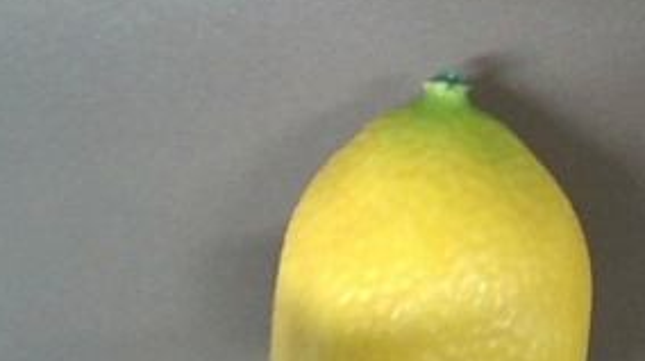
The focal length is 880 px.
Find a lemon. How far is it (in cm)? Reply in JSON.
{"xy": [430, 323], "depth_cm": 14.9}
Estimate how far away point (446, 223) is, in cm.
15.3
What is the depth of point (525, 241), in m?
0.15
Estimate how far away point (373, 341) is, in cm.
15.1
